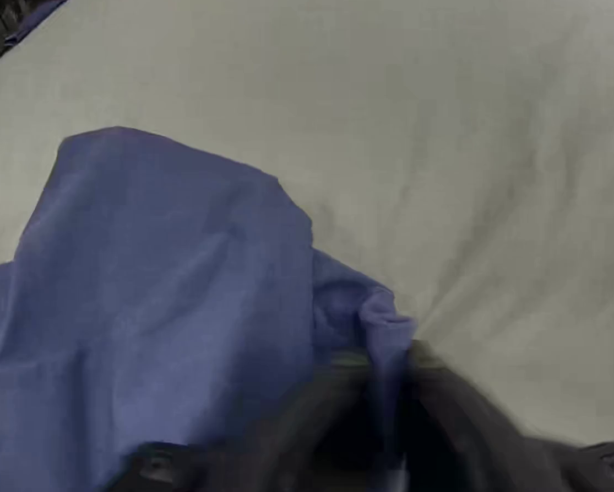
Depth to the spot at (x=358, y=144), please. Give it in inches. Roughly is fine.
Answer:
6 in.
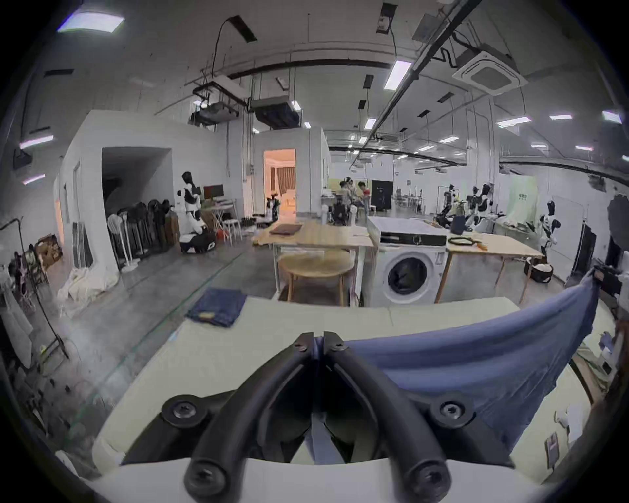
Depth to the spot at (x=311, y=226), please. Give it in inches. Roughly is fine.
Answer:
75 in.
